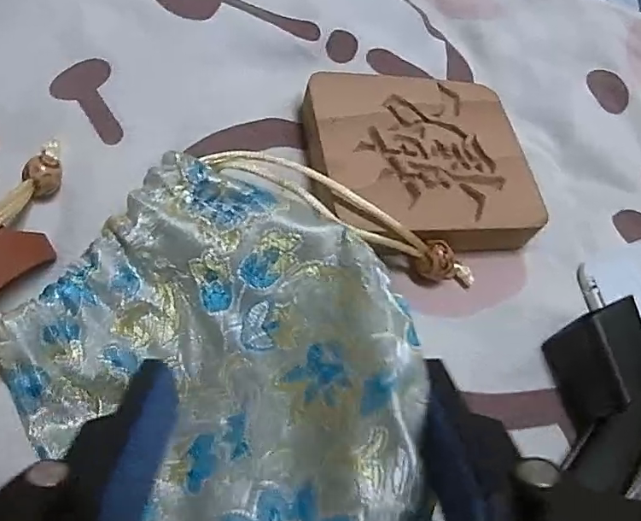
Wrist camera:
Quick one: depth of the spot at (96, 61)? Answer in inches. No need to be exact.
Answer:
6 inches
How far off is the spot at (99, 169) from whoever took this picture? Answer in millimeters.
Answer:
137 millimeters
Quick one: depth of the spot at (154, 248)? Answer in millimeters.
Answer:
108 millimeters
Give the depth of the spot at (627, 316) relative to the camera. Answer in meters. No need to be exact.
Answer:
0.14 meters
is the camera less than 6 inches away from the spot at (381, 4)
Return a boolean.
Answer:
False
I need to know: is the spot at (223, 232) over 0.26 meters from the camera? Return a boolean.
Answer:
False
